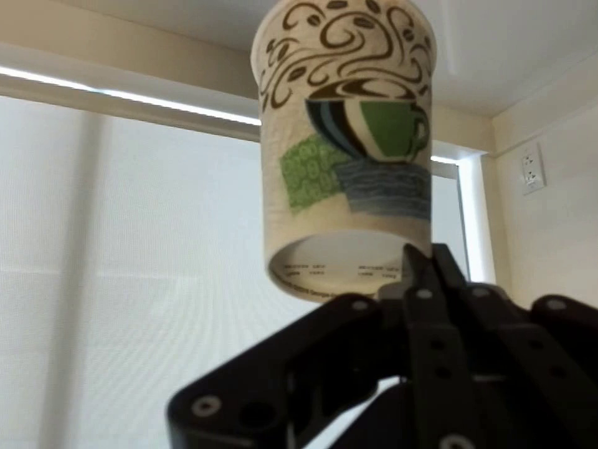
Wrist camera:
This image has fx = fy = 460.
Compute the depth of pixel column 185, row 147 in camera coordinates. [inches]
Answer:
35.9 inches.
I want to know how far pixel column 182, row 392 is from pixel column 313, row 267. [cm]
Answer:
9.6 centimetres.
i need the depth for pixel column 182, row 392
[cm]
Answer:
9.0 centimetres.
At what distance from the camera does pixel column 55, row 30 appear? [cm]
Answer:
79.5 centimetres.
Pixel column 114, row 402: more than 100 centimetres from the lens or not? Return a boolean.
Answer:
False
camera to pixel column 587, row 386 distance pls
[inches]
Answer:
3.1 inches.
